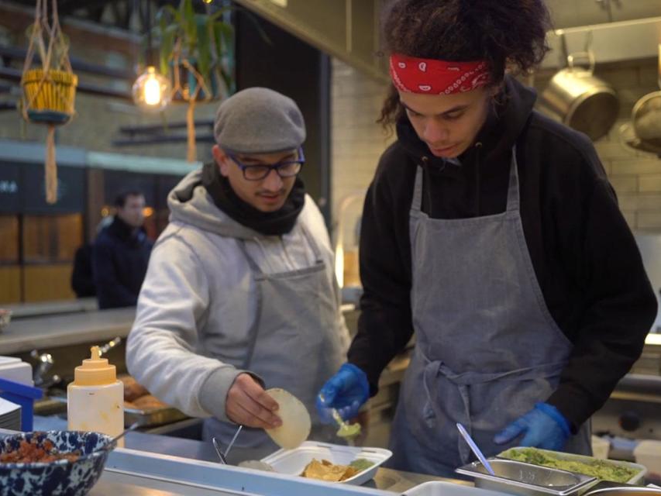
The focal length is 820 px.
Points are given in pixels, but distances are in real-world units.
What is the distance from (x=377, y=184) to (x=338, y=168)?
9.93ft

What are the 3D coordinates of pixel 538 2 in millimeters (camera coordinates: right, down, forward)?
(462, -545, 1832)

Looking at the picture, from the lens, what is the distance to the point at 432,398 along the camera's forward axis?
2.13 m

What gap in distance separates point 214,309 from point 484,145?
0.87 metres

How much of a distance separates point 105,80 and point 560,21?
10.0 m

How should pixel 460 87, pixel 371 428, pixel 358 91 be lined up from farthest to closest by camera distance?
1. pixel 358 91
2. pixel 371 428
3. pixel 460 87

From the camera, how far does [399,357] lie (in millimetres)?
4145

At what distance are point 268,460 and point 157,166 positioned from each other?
12292 mm

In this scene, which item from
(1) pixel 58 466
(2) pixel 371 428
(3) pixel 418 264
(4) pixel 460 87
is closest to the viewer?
(1) pixel 58 466

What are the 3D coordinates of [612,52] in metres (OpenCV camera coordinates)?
(1.44, -1.00, 4.22)

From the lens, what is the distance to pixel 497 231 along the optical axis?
201 cm

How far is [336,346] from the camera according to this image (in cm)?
252

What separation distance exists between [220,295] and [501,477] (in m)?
1.10

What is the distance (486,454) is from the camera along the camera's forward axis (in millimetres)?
2044

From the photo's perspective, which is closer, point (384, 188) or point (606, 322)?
point (606, 322)

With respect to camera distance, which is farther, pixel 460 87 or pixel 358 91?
pixel 358 91

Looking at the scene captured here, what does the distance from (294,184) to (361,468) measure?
3.63 ft

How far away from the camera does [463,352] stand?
81.3 inches

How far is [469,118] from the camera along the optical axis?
189cm

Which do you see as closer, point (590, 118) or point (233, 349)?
point (233, 349)

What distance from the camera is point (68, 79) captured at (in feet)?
10.1

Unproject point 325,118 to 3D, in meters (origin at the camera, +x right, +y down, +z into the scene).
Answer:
(-0.04, -0.84, 5.29)

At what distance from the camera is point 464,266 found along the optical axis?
6.74 feet
